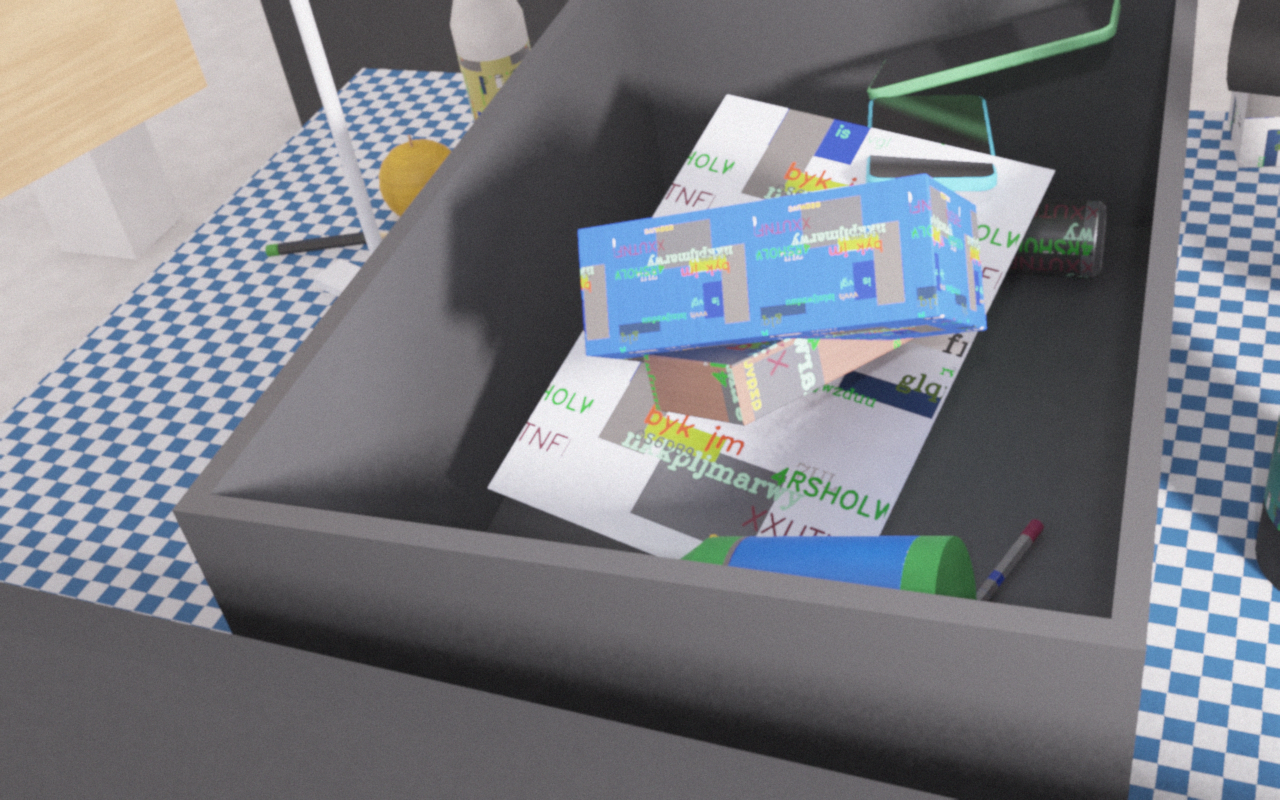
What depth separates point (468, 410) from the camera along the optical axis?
857mm

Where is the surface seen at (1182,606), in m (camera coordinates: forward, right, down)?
(0.777, 0.295, 0.112)

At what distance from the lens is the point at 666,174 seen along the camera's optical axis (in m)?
1.148

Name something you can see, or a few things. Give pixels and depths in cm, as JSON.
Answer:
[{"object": "phone", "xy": [997, 48], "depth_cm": 91.7}, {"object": "box", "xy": [786, 271], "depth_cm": 63.9}]

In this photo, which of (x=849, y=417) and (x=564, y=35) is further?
(x=564, y=35)

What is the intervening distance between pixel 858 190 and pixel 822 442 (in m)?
0.169

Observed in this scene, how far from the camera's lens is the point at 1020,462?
87.6 centimetres

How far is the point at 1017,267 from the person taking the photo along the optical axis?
1002 mm

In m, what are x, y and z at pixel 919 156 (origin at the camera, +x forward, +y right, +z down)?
(0.832, 0.163, -0.142)

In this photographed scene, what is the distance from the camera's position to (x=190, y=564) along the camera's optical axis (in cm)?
91.8

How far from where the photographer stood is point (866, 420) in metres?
0.750

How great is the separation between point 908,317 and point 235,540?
30.6 centimetres

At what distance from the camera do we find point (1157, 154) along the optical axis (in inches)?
39.54

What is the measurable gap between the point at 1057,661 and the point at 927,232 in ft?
0.644

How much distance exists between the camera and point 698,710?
1.944ft

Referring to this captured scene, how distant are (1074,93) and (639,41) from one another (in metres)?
0.317

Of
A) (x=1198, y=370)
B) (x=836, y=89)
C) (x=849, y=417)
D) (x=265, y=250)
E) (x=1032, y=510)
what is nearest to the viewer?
(x=849, y=417)

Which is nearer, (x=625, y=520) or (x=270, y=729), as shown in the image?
(x=270, y=729)
